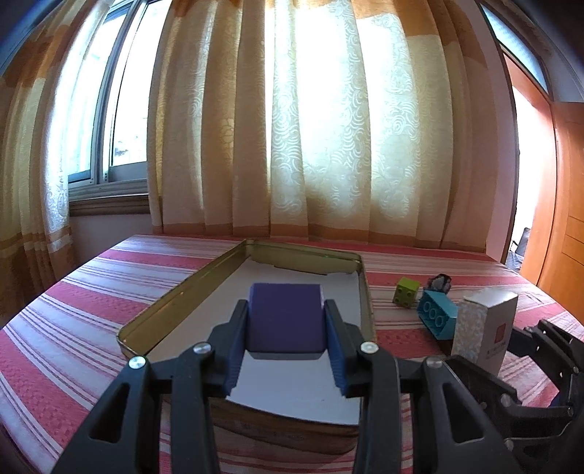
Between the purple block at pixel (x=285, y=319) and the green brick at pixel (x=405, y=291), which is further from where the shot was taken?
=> Probably the green brick.
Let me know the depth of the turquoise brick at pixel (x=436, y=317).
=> Maybe 0.207m.
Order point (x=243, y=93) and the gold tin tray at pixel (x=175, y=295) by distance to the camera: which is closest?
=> The gold tin tray at pixel (x=175, y=295) is closer to the camera.
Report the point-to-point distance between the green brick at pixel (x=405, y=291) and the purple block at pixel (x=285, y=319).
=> Straight line: 0.252m.
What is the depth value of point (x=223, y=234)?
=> About 0.550m.
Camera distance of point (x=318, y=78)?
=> I'd estimate 0.421m.
